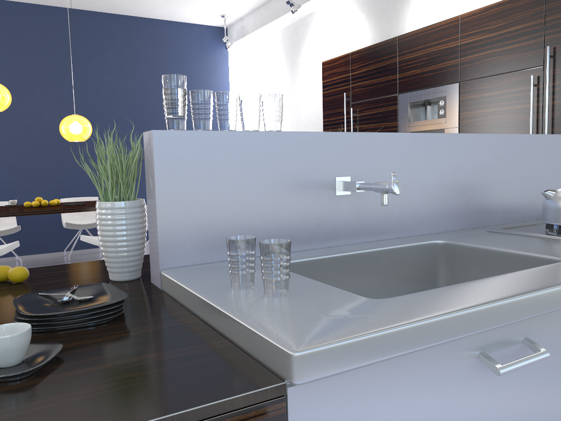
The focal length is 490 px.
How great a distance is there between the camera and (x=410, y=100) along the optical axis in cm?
500

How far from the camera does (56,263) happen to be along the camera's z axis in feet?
20.6

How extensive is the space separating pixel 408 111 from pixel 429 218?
341cm

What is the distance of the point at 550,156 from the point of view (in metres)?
2.26

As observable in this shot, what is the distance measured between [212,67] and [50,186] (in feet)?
10.4

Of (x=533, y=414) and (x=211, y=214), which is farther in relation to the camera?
(x=211, y=214)

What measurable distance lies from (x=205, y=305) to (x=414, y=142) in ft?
3.65

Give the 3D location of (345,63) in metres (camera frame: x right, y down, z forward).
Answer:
(0.79, -1.78, 5.88)

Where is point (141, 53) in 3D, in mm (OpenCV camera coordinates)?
(-2146, -2416, 7506)

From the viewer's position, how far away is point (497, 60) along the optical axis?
411cm

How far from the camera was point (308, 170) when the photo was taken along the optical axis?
160cm

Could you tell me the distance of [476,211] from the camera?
2.03 m

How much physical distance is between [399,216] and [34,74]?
6608 mm

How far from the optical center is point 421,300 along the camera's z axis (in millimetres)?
1003

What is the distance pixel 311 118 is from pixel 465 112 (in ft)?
8.68

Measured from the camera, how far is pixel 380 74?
17.6 ft

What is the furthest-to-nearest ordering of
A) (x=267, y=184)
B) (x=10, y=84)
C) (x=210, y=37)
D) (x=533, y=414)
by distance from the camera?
(x=210, y=37) > (x=10, y=84) > (x=267, y=184) > (x=533, y=414)

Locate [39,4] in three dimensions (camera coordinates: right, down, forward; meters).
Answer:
(-3.36, -2.87, 6.76)

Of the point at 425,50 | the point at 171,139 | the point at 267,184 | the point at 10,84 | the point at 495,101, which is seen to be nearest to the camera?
the point at 171,139

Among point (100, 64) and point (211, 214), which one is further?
point (100, 64)

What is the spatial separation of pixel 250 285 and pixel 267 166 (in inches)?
19.8

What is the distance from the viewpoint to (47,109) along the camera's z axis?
22.7 feet

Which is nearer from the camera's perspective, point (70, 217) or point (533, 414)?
point (533, 414)
